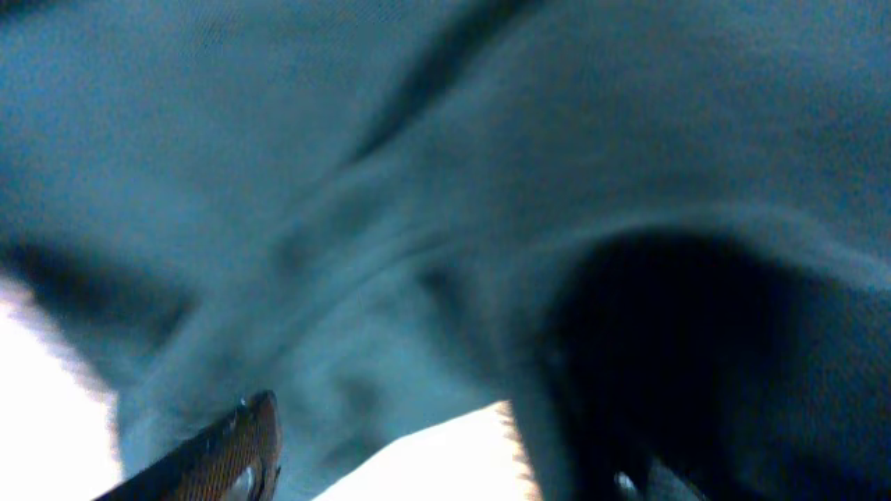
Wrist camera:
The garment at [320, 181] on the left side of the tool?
yes
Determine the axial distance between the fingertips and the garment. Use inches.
2.2 inches
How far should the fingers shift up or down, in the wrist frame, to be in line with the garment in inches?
1.4 inches up
